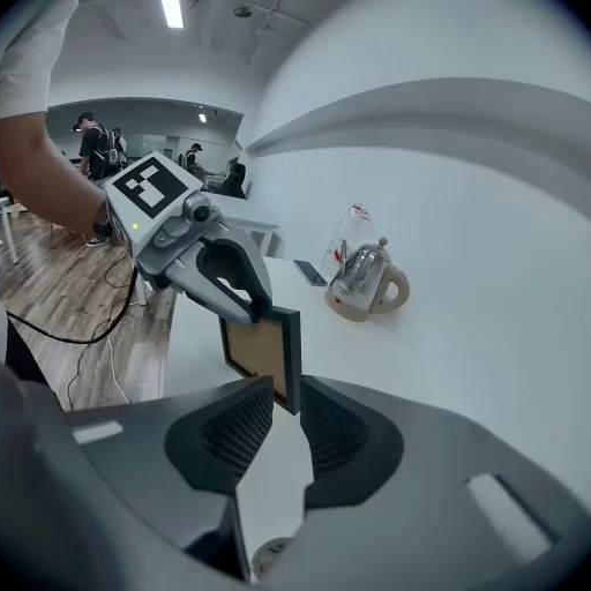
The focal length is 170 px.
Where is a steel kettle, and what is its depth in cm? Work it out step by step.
Location: (356, 292)
Opposite edges: (330, 283), (406, 276)
Apparent size = √((406 - 330)² + (283 - 276)²) = 76 px
Real size ≈ 21.6 cm
Distance = focal length · real size / apparent size = 170 · 21.6 / 76 = 48.3 cm
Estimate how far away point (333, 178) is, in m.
0.802
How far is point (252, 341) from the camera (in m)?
0.190
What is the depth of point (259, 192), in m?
2.045
